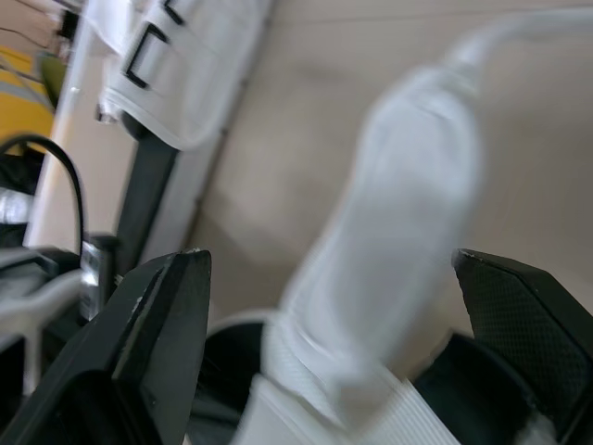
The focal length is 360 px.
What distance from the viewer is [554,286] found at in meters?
0.070

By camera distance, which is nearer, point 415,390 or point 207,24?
point 415,390

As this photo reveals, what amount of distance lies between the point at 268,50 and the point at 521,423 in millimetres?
244

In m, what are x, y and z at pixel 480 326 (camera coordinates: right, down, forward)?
(0.044, 0.024, 0.086)

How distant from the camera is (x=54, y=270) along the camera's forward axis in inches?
6.80

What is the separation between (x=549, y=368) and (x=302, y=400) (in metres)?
0.062

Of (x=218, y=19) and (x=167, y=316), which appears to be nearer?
(x=167, y=316)

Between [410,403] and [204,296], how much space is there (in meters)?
0.054

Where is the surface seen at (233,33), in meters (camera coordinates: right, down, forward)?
(-0.039, -0.120, 0.224)

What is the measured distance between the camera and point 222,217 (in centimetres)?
25.1

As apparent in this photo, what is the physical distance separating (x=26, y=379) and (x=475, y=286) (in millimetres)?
167

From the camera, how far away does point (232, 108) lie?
0.796 ft

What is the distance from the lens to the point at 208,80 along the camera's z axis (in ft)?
0.736

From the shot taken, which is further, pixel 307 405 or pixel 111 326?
pixel 307 405

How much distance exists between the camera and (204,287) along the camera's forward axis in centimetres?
9.2

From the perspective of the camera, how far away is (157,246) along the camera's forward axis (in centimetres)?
24.0

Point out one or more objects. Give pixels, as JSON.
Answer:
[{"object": "white strap", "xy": [398, 213]}]

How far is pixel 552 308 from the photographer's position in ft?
0.212
